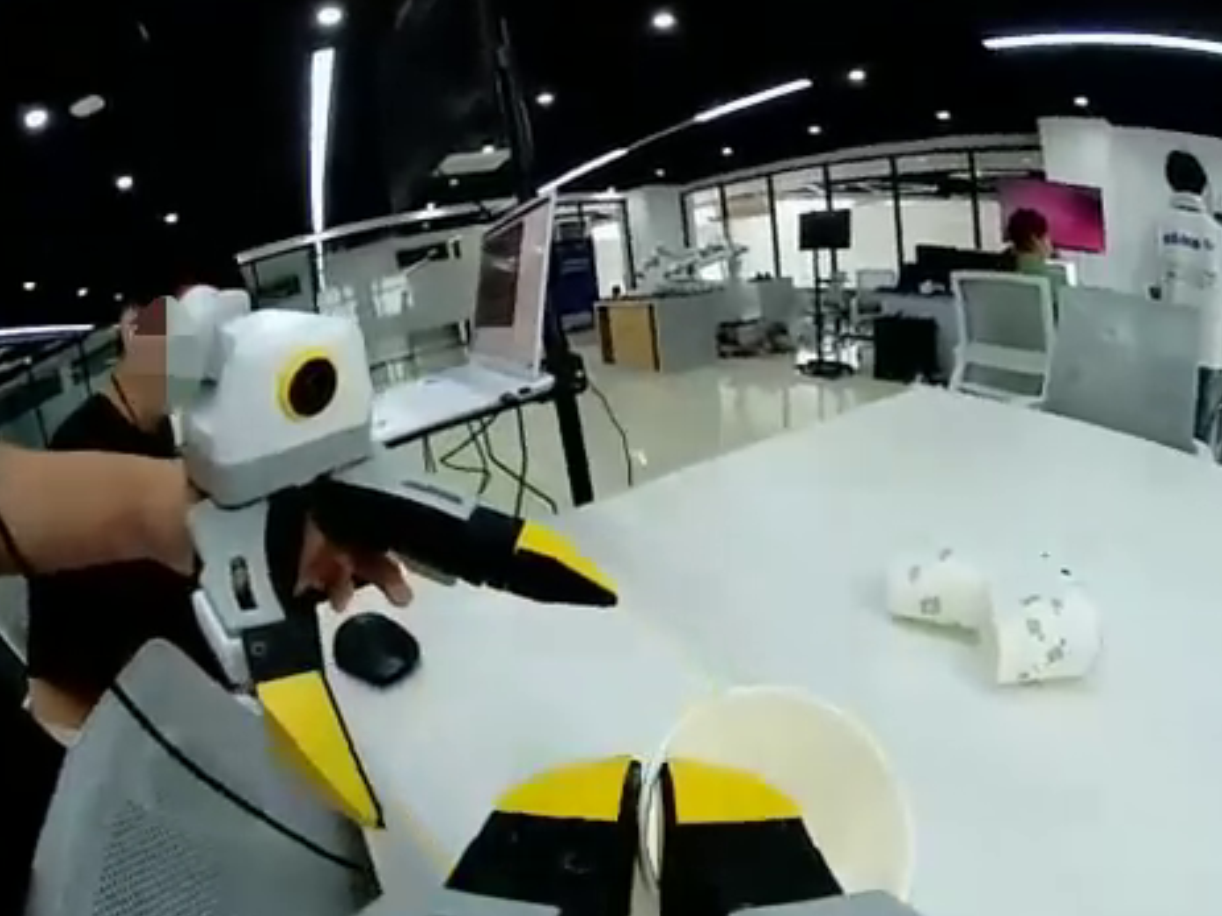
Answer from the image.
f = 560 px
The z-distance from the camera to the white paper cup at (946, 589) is 37 centimeters.
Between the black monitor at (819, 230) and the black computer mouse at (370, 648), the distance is 456 centimeters.
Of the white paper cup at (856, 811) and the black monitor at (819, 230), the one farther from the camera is the black monitor.
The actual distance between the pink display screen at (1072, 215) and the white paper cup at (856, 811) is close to 314 centimeters.
